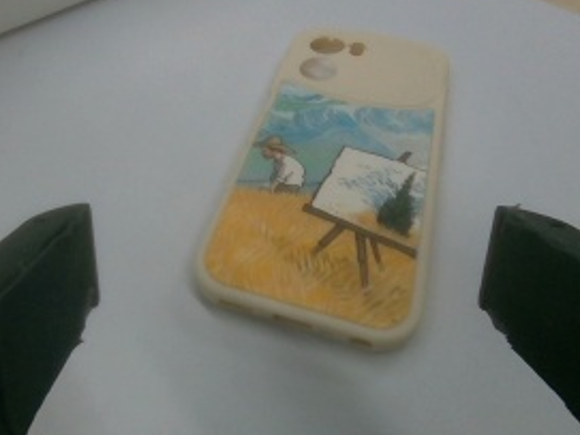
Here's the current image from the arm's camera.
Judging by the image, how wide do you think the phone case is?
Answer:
7.8 cm or so.
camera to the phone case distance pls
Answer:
Maybe 16.3 cm.
